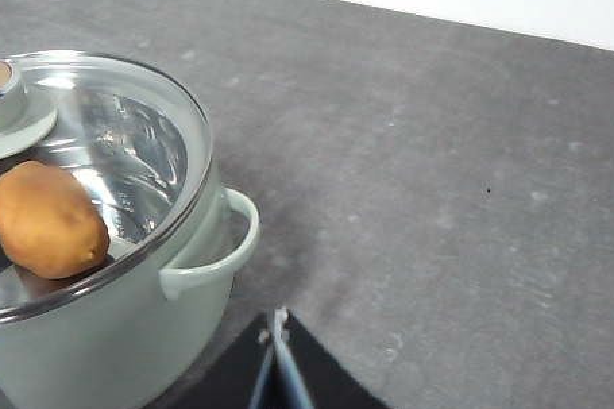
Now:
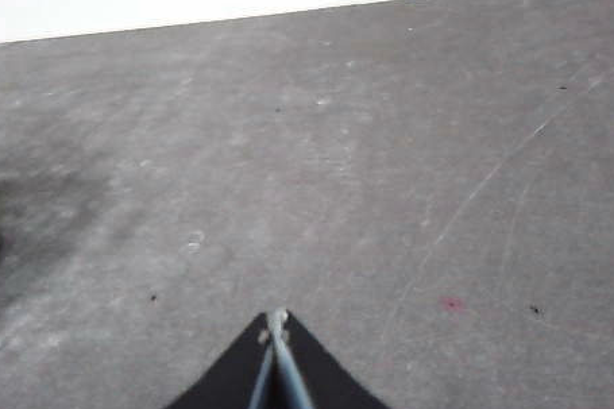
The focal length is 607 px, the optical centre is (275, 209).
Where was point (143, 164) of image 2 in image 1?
[351, 219]
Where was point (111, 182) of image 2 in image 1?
[320, 235]
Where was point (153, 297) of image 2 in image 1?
hidden
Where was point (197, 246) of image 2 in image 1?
[395, 355]
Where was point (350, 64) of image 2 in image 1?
[574, 146]
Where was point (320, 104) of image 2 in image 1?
[534, 199]
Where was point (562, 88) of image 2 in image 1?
out of view
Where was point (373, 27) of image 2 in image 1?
[607, 94]
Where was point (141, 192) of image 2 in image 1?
[347, 259]
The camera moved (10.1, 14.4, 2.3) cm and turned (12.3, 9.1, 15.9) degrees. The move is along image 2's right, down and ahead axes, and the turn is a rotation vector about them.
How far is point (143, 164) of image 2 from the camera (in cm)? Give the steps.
In image 1: (351, 219)
Lens distortion: small
Without the rotation = (351, 219) rotated by (-12.3, -9.1, -15.9) degrees = (274, 341)
Disparity in y = 341 - 164 = 177 px
Pixels from centre = 341 - 209 = 132 px
Depth = (focal length · move down - pixels from centre · move ahead) / disparity = (607 · 14.4 - 132 · 2.3) / 177 = (8740.8 - 303.6) / 177 = 8437.2 / 177 = 47.7 cm
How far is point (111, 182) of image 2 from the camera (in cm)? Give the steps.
In image 1: (320, 235)
Lens distortion: small
Without the rotation = (320, 235) rotated by (-12.3, -9.1, -15.9) degrees = (248, 367)
Disparity in y = 367 - 182 = 185 px
Pixels from centre = 367 - 209 = 158 px
Depth = (focal length · move down - pixels from centre · move ahead) / disparity = (607 · 14.4 - 158 · 2.3) / 185 = (8740.8 - 363.4) / 185 = 8377.4 / 185 = 45.3 cm
